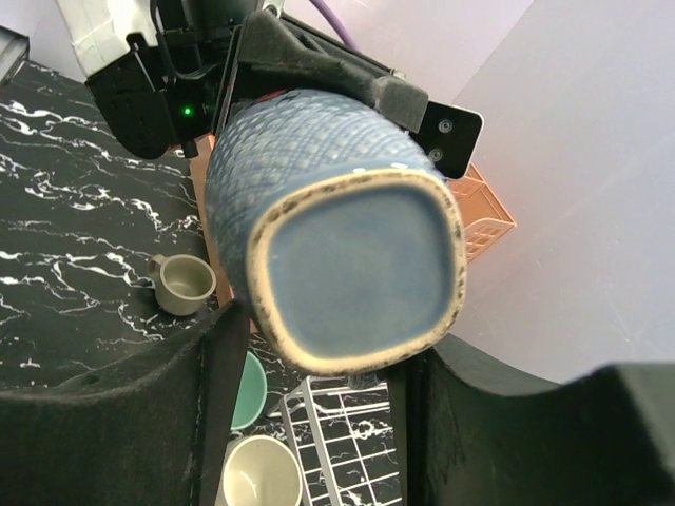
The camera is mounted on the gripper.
The spot at pixel [145, 220] has a depth from the camera of 583 mm.
The spot at pixel [222, 429] has a depth from the camera of 110 mm.
The spot at pixel [133, 412] has a depth from the camera of 60 mm.
